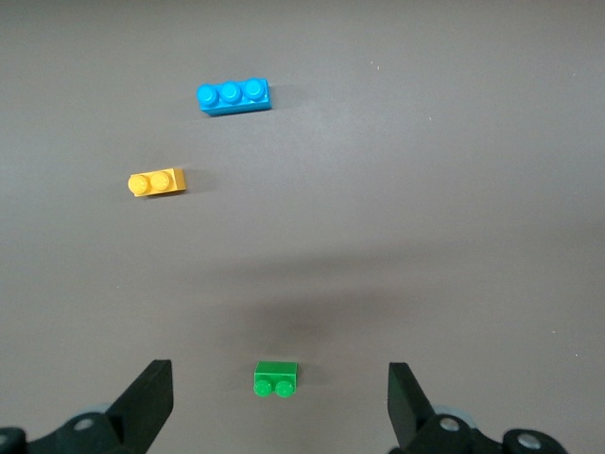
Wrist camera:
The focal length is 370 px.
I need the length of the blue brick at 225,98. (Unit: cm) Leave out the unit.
9.4

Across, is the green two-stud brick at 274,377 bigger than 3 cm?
Yes.

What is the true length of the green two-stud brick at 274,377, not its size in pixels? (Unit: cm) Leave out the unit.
6.1

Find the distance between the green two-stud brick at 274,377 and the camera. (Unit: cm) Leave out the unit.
54.0

